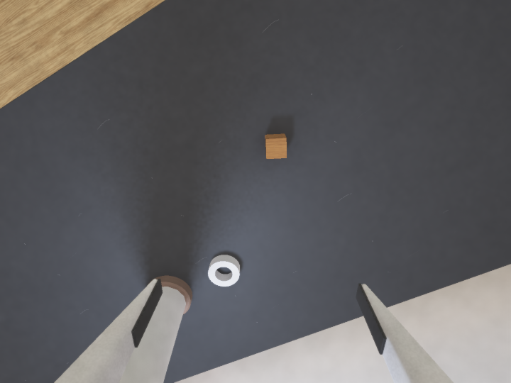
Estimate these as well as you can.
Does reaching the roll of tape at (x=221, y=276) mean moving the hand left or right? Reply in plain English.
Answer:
Left.
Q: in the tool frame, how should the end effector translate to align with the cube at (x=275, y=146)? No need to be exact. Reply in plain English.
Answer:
The offset is 2 centimetres right and 0 centimetres up.
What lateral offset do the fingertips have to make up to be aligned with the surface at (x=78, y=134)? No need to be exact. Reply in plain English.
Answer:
About 28 centimetres left.
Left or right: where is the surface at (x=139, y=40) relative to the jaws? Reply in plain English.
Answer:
That's left.
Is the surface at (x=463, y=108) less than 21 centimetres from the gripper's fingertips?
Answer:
No
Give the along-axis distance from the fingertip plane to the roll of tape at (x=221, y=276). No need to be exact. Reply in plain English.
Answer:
31 centimetres more.
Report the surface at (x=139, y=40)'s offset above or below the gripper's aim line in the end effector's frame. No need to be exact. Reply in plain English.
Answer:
Looks like 14 centimetres up.
